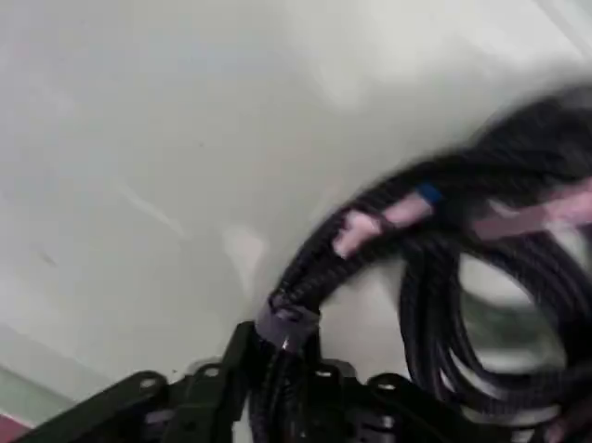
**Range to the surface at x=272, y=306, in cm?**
Its depth is about 12.9 cm.

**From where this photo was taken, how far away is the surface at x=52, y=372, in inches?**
About 6.2 in.

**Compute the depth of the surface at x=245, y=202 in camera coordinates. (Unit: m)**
The surface at x=245, y=202 sits about 0.143 m away.

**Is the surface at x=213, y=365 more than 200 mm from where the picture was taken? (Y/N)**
N.

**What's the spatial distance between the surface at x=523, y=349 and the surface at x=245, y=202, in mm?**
Approximately 142 mm.

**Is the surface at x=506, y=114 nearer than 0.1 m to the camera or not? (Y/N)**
N.

